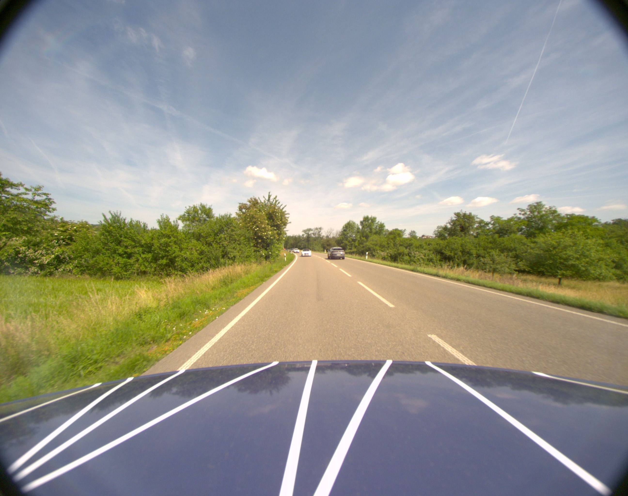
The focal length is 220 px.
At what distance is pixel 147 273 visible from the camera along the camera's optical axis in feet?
53.4

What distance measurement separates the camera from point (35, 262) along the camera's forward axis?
1283 centimetres

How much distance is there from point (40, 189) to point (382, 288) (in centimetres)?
2073

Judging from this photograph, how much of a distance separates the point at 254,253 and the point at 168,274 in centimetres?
733

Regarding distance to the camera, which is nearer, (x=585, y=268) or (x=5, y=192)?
(x=5, y=192)

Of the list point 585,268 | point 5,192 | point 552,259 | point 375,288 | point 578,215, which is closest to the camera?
point 375,288

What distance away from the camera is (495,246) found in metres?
32.6

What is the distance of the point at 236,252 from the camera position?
17.7 m

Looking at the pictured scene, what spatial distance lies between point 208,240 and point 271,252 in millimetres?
7911

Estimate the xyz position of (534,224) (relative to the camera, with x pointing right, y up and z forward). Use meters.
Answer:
(38.96, 4.67, 39.13)

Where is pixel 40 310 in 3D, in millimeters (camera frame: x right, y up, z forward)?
(-9700, -2107, 7798)

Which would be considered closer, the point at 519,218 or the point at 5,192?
the point at 5,192

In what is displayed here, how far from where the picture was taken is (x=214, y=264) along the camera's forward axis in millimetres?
15855

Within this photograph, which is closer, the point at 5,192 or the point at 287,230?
the point at 5,192

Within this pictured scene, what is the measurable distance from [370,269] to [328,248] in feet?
203

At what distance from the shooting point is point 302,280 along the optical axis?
11.4 m

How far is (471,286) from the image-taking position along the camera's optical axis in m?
8.73

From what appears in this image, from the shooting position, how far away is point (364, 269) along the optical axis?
51.6ft

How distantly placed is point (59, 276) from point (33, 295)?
5010 millimetres

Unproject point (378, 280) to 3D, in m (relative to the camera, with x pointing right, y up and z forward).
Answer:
(3.08, -1.45, 10.72)

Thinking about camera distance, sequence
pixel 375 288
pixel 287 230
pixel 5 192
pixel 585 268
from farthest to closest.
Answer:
1. pixel 287 230
2. pixel 585 268
3. pixel 5 192
4. pixel 375 288

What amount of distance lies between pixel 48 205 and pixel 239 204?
1316cm

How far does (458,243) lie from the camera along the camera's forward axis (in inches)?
1322
